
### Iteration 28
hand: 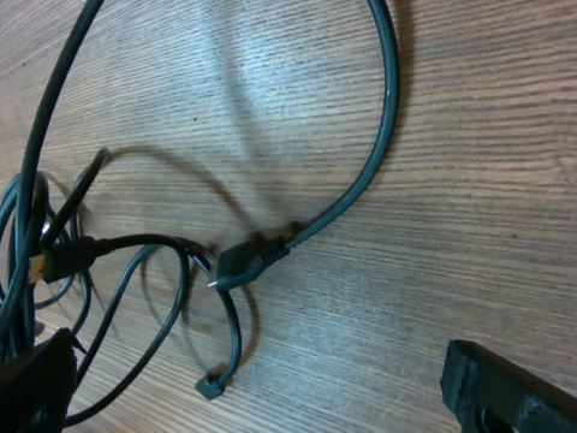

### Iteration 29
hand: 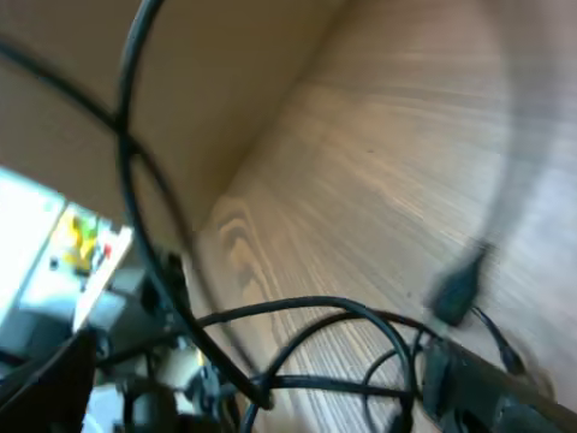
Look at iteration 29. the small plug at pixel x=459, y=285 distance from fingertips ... 0.319 m.
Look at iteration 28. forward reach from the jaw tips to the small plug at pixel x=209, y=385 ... 0.114 m.
